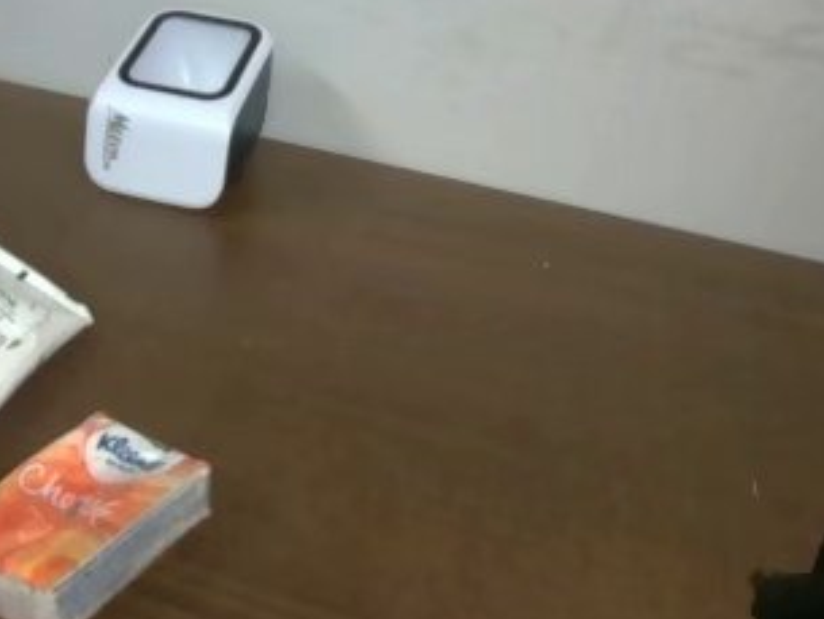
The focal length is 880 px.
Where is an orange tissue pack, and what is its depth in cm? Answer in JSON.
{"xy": [82, 514], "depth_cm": 28.5}
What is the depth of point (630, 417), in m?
0.414
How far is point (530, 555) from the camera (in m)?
0.330
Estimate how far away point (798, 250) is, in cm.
59.1
